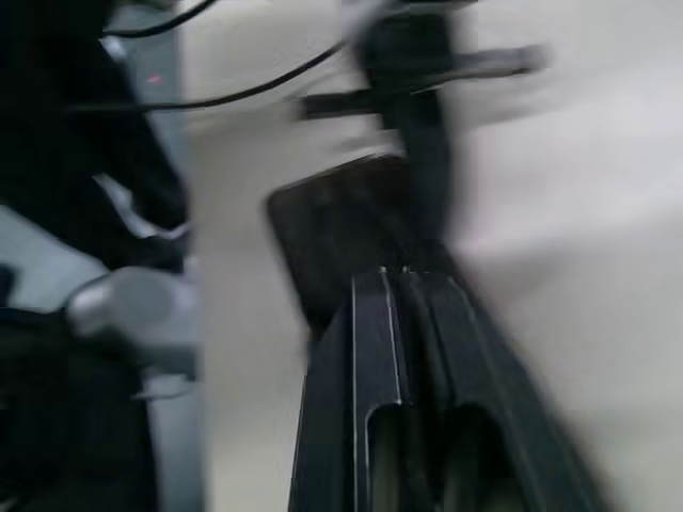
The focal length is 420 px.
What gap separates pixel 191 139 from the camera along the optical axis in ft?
0.926

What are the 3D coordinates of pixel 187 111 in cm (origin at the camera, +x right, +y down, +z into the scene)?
(-10.6, -10.2, 29.7)

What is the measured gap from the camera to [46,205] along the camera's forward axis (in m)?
0.856

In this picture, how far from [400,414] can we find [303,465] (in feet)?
0.049

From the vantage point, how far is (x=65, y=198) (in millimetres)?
861

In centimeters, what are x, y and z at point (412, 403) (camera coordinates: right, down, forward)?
(1.1, 2.1, 5.9)

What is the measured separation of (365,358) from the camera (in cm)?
6.4

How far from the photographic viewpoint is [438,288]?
0.245ft

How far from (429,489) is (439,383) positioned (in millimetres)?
16

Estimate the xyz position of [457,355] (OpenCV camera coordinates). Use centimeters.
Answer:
(1.8, 1.5, 6.2)

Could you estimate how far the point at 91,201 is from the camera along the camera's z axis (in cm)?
88.7

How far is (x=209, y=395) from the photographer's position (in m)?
0.193

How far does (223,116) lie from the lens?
286mm

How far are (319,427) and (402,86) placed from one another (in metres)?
0.150

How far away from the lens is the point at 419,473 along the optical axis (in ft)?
0.203
